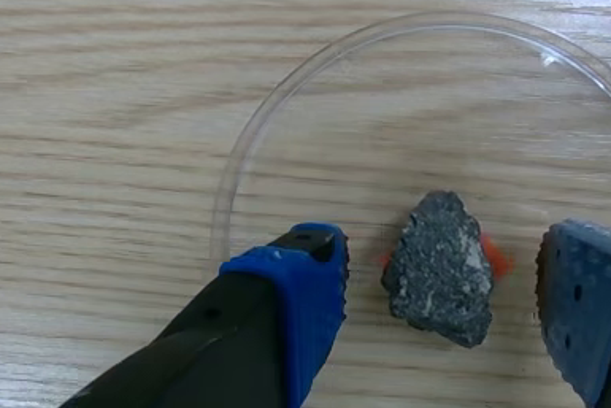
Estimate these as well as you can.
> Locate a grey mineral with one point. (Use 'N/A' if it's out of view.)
(x=441, y=270)
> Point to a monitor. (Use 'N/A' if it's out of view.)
N/A
